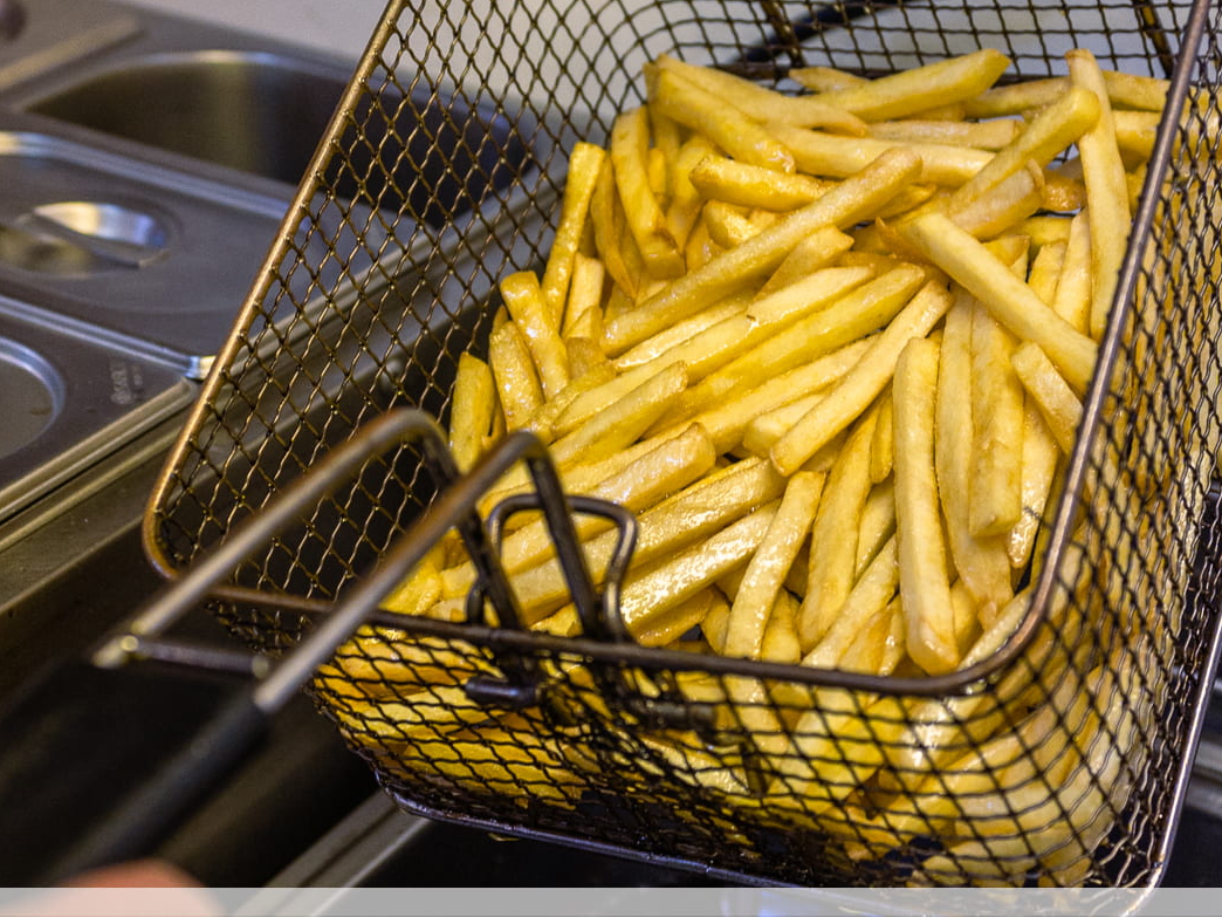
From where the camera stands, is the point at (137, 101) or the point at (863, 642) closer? The point at (863, 642)
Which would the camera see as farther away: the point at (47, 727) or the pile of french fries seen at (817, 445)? The point at (47, 727)
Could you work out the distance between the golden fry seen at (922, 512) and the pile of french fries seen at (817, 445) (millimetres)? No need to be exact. Approximately 30 millimetres
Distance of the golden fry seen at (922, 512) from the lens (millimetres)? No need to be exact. Approximately 478 millimetres
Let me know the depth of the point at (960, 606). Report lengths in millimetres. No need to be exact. Approximately 466 millimetres
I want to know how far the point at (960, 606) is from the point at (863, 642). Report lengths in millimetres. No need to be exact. Approximately 21 millimetres
